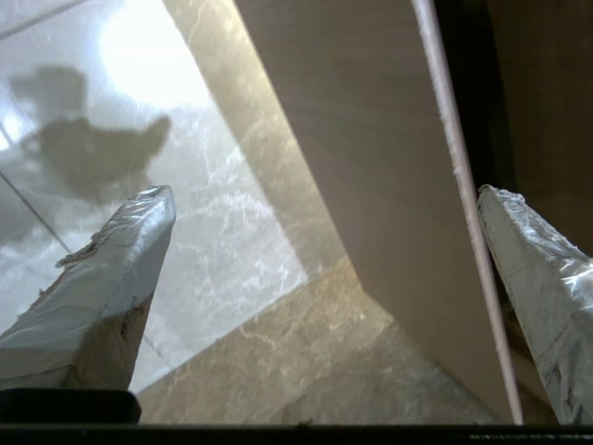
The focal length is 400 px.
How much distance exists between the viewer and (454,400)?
43.6 centimetres

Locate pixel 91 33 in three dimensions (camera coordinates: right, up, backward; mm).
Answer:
(-249, 229, -482)

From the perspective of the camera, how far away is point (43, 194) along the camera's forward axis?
51.9cm

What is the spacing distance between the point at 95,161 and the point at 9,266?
0.188 m

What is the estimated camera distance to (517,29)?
0.705ft

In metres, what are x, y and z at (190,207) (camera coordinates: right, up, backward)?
(-0.159, 0.021, -0.598)

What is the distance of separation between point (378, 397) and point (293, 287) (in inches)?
10.74

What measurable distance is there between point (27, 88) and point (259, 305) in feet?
1.499

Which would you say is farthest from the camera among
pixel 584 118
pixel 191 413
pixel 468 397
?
pixel 191 413

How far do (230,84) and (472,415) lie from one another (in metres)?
0.507

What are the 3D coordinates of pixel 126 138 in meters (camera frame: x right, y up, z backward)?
(-0.228, 0.113, -0.534)

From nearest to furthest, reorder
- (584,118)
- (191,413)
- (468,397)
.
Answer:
(584,118) < (468,397) < (191,413)

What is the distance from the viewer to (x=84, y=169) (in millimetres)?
528

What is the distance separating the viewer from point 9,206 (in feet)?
1.679

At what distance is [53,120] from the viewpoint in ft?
1.629

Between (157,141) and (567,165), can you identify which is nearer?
(567,165)

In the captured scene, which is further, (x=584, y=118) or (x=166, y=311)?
(x=166, y=311)

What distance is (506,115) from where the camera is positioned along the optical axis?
259mm

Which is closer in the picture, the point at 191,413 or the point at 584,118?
the point at 584,118

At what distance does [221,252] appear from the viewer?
0.640 metres

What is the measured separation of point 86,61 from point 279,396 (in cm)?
50.4

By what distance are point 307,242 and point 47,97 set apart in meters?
0.429

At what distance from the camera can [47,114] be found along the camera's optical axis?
19.39 inches
